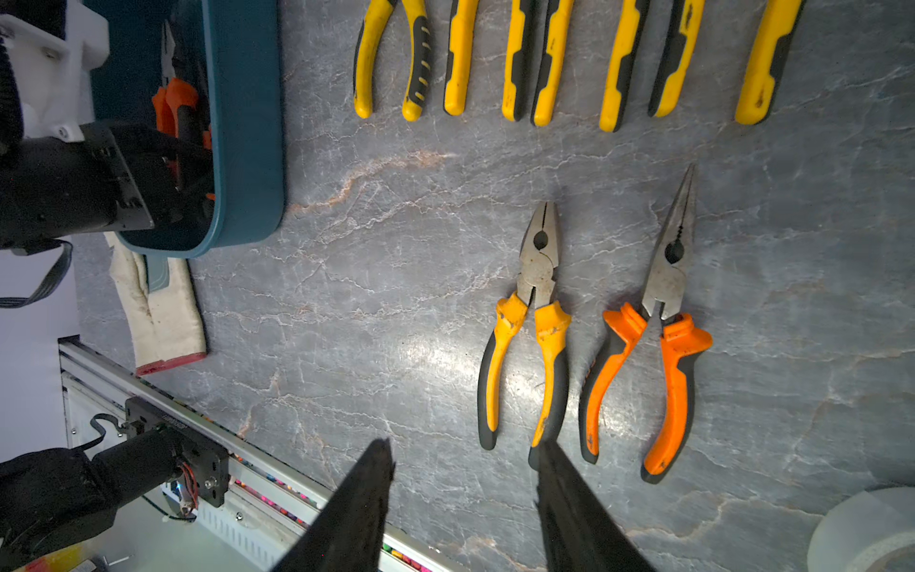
<question>Which way should I jog the tool to line it up with the pliers seen at (535, 292), left or right?</question>
<answer>Pretty sure it's right.</answer>
<question>Along the line the hand is pointing, how far ahead of the fingertips does the pliers seen at (535, 292) lie?</question>
<answer>About 4.6 inches.</answer>
